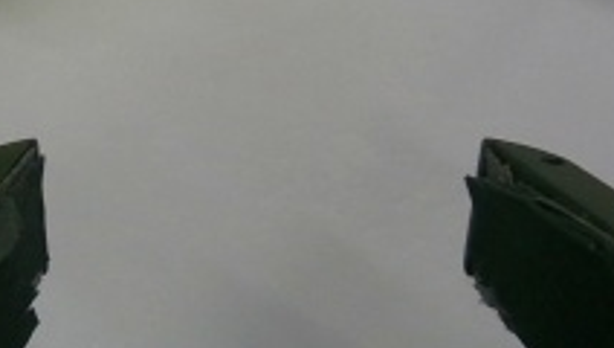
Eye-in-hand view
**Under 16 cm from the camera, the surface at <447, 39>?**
No.

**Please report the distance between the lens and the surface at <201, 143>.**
17.9 cm.

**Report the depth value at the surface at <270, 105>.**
18.6 cm.

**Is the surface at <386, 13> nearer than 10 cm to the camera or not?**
No.

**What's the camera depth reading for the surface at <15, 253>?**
7.8 cm.

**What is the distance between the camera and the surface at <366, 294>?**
16.4 cm.

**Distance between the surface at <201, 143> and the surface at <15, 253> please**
10.3 cm.

